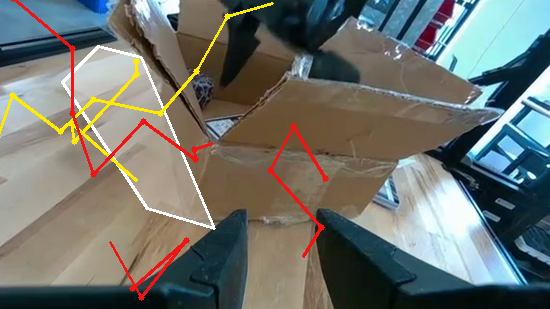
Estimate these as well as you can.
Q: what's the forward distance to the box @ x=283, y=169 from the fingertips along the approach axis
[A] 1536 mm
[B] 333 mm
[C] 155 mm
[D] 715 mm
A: [C] 155 mm
